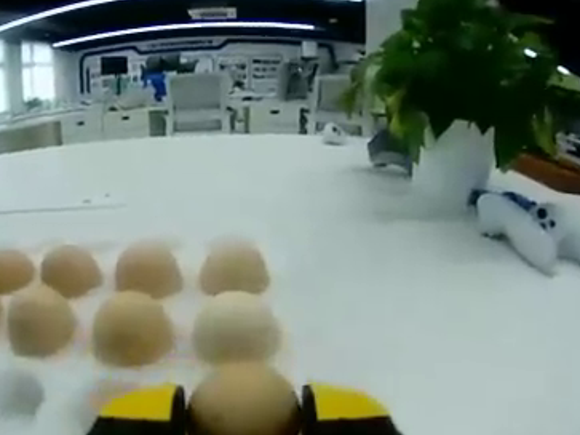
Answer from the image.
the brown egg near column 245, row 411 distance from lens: 9.0 centimeters
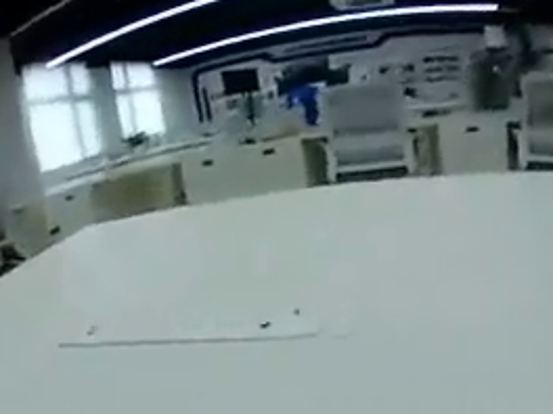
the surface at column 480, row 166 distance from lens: 225.3 centimeters
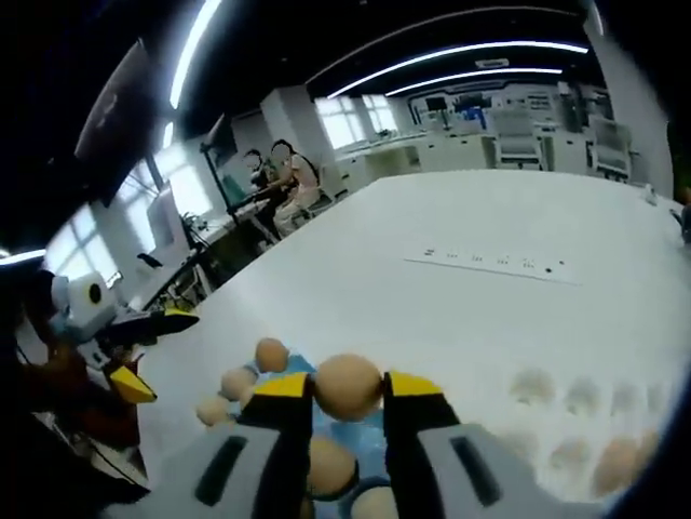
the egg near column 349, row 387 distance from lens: 10.2 centimeters
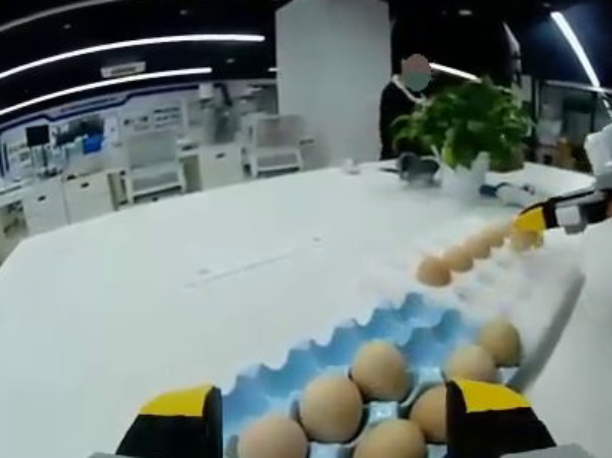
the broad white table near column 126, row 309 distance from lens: 36.4 centimeters
